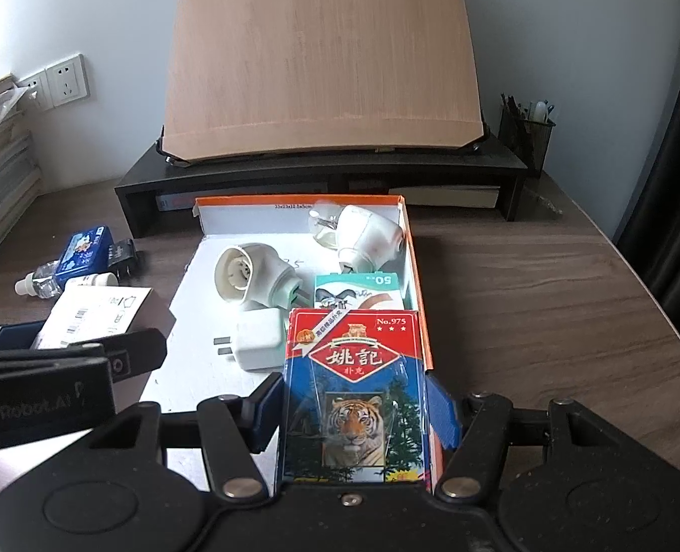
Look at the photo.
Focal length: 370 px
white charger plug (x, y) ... [259, 345]
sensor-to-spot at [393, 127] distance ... 38.7 cm
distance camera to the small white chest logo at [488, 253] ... Not in view
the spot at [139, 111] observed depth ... 50.9 cm
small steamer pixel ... Not in view
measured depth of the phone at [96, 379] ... Not in the image
